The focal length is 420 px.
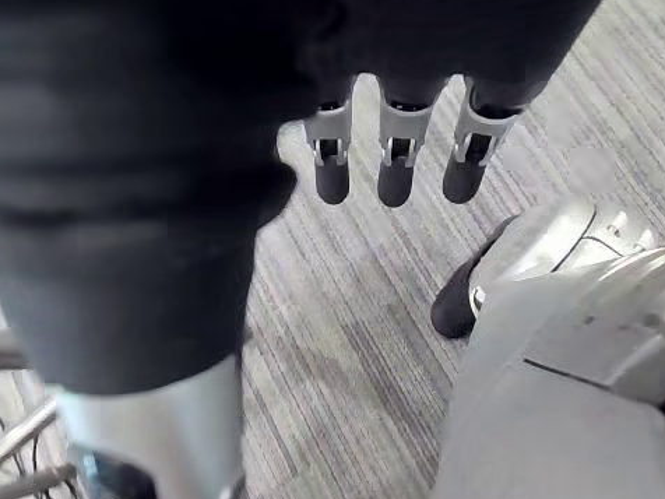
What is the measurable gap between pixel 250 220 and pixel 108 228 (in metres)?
0.02

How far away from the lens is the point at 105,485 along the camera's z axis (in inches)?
4.34

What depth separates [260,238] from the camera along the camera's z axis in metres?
0.69

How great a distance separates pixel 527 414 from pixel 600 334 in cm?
3.8

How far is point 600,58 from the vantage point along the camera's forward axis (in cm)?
55.2

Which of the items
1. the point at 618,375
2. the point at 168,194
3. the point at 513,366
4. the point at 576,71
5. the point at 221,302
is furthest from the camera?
the point at 576,71

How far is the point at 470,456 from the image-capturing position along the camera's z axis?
15.1cm

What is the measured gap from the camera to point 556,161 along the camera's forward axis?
1.809 feet

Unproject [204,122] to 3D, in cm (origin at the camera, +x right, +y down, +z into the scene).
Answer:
(-1.9, -1.8, 6.3)

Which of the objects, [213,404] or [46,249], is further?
[213,404]

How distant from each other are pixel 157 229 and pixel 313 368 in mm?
595

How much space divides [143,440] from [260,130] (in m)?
0.08

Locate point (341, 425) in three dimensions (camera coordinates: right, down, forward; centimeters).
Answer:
(1.4, 26.3, 61.5)

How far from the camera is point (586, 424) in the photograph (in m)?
0.12

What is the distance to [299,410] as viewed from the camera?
637 mm

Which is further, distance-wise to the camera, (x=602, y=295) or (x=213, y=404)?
(x=602, y=295)

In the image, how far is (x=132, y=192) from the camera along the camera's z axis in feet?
0.22

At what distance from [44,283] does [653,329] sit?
0.16m

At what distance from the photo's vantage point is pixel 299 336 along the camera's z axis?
64.8 cm

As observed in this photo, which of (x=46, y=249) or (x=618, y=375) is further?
(x=618, y=375)

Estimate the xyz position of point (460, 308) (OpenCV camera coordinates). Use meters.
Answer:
(0.163, 0.075, 0.531)

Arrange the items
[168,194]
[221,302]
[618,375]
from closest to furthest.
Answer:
[168,194]
[221,302]
[618,375]
